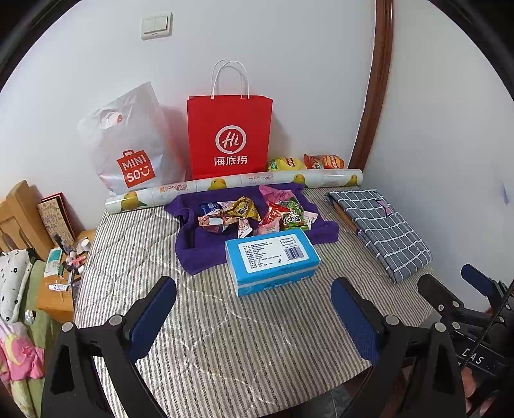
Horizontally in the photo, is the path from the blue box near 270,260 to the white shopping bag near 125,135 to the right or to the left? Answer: left
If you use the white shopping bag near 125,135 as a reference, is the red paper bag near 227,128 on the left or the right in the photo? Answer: right
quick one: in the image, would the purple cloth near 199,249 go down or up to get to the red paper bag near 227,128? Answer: up
